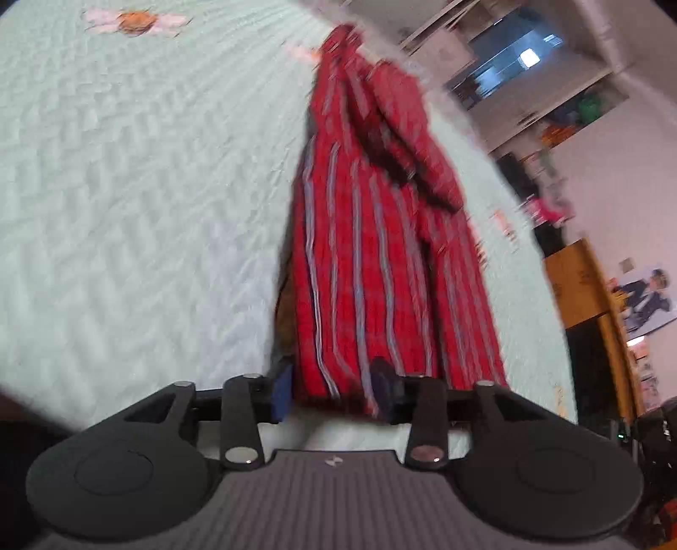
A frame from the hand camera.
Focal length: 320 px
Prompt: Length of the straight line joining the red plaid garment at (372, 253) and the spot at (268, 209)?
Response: 9.0 cm

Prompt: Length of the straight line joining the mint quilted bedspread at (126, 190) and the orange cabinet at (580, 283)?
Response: 163.3 cm

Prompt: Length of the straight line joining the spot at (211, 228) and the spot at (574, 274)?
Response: 160.2 cm

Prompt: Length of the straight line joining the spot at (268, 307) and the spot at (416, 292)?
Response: 14.2 cm

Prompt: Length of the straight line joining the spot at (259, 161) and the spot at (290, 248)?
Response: 7.6 cm

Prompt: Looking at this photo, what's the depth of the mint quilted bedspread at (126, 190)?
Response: 14.3 cm

